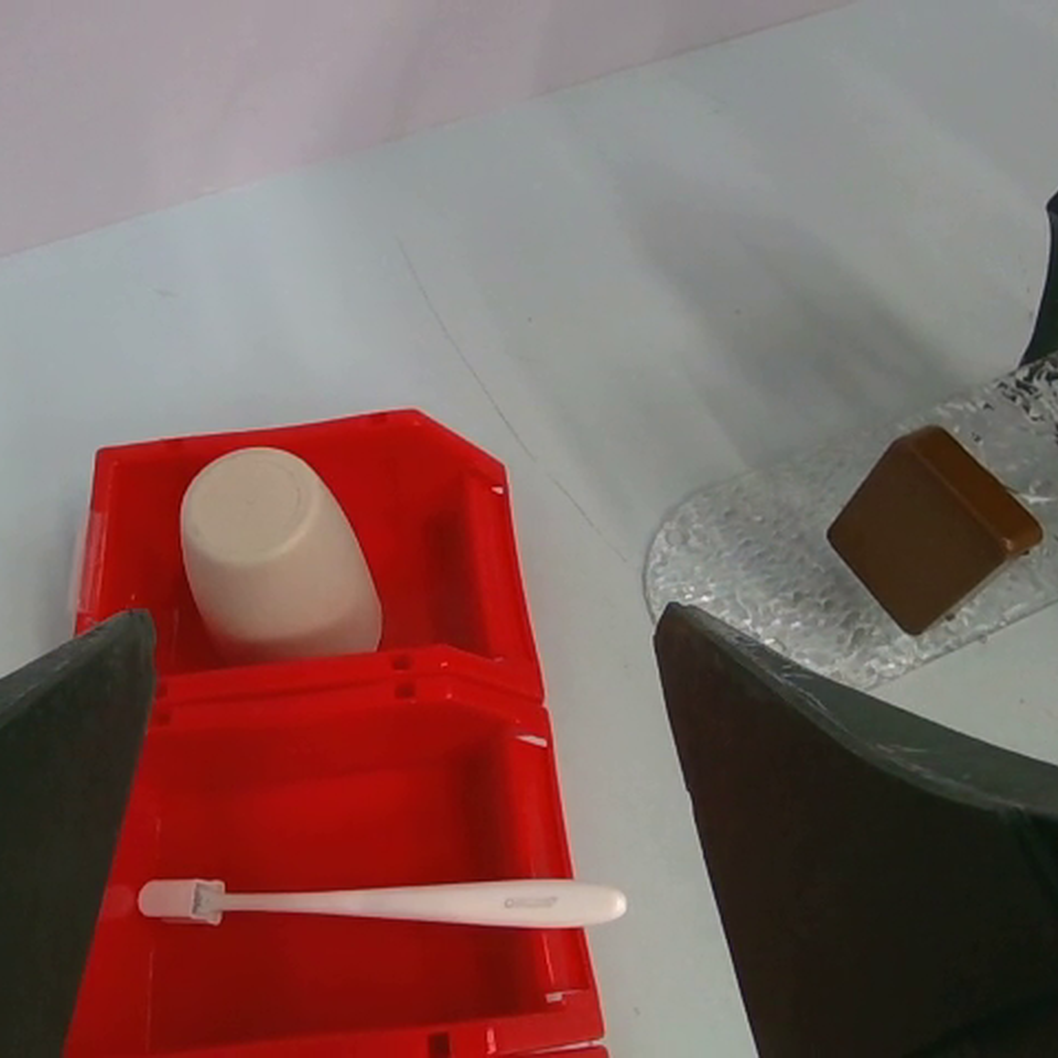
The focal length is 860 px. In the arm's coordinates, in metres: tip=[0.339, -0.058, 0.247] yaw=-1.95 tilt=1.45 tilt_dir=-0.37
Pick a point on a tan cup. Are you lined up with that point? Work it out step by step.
Tan cup: pixel (276, 567)
Going straight down, the gripper lands at: (460, 892)
Gap right in the picture ≈ -0.065 m
Gap up in the picture ≈ 0.104 m
Picture right, in the arm's axes = (cos(yaw), sin(yaw)) = (cos(-1.95), sin(-1.95)) = (-0.370, -0.929)
Picture up, in the arm's axes = (-sin(yaw), cos(yaw)) = (0.929, -0.370)
Move = gap right × picture right + gap up × picture up = -0.065 × (-0.370, -0.929) + 0.104 × (0.929, -0.370) = (0.121, 0.022) m
New position = tip + move = (0.339, -0.058) + (0.121, 0.022) = (0.460, -0.036) m
Distance to move = √(0.121² + 0.022²) = 0.123 m
Lined up (within 0.02 m)? 0.123 ≥ 0.02, so no
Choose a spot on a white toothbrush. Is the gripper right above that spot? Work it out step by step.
White toothbrush: pixel (532, 904)
Going straight down, the gripper lands at: (460, 892)
Gap right in the picture ≈ 0.025 m
Gap up in the picture ≈ -0.015 m
Picture right, in the arm's axes = (cos(yaw), sin(yaw)) = (cos(-1.95), sin(-1.95)) = (-0.370, -0.929)
Picture up, in the arm's axes = (-sin(yaw), cos(yaw)) = (0.929, -0.370)
Move = gap right × picture right + gap up × picture up = 0.025 × (-0.370, -0.929) + (-0.015) × (0.929, -0.370) = (-0.023, -0.018) m
New position = tip + move = (0.339, -0.058) + (-0.023, -0.018) = (0.316, -0.076) m
Distance to move = √((-0.023)² + (-0.018)²) = 0.029 m
Lined up (within 0.02 m)? 0.029 ≥ 0.02, so no
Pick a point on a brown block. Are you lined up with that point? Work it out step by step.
Brown block: pixel (933, 523)
Going straight down, the gripper lands at: (460, 892)
Gap right in the picture ≈ 0.195 m
Gap up in the picture ≈ 0.124 m
Picture right, in the arm's axes = (cos(yaw), sin(yaw)) = (cos(-1.95), sin(-1.95)) = (-0.370, -0.929)
Picture up, in the arm's axes = (-sin(yaw), cos(yaw)) = (0.929, -0.370)
Move = gap right × picture right + gap up × picture up = 0.195 × (-0.370, -0.929) + 0.124 × (0.929, -0.370) = (0.043, -0.227) m
New position = tip + move = (0.339, -0.058) + (0.043, -0.227) = (0.382, -0.285) m
Distance to move = √(0.043² + (-0.227)²) = 0.231 m
Lined up (within 0.02 m)? 0.231 ≥ 0.02, so no
